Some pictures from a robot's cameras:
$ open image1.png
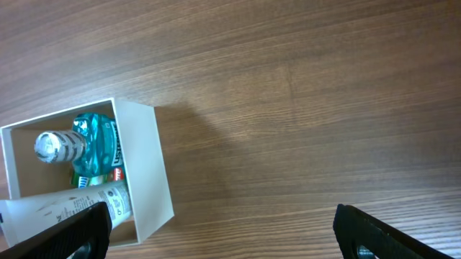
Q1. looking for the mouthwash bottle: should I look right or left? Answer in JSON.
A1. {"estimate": "left"}

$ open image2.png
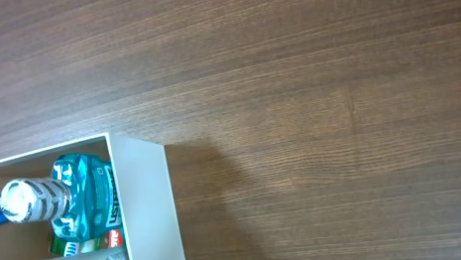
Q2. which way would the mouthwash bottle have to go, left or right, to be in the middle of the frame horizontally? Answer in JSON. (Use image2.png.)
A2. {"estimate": "right"}

